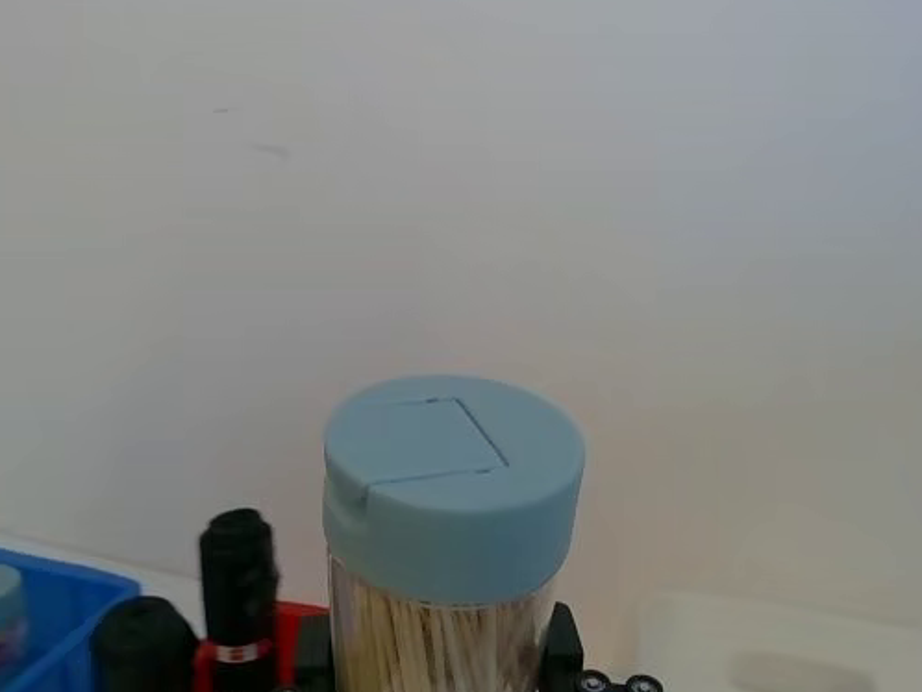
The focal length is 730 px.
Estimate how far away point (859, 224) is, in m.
0.397
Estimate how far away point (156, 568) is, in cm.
63.7
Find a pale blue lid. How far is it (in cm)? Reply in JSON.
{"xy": [450, 472], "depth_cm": 11.7}
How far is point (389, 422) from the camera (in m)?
0.131
